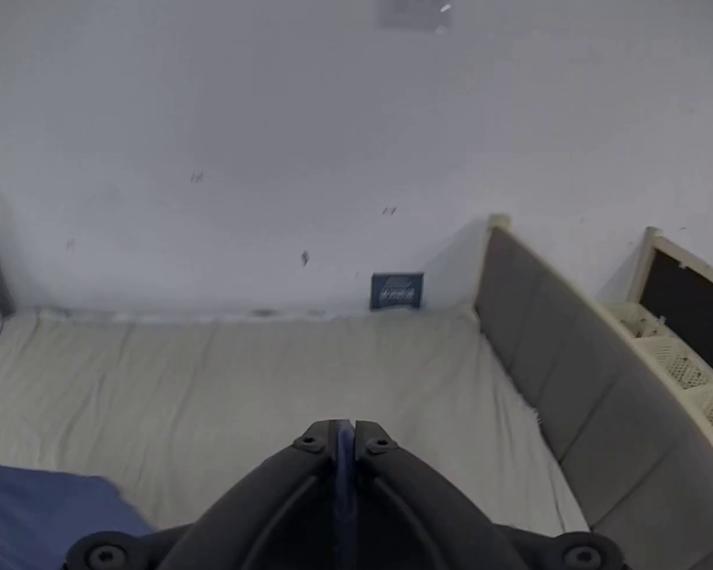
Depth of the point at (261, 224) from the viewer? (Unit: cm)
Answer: 103.1 cm
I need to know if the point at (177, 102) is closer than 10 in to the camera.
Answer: no
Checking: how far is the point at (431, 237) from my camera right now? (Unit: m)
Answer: 1.077 m
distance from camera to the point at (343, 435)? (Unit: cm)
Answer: 10.4 cm
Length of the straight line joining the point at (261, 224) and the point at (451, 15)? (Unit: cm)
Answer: 89.3 cm
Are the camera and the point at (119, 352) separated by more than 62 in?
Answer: no
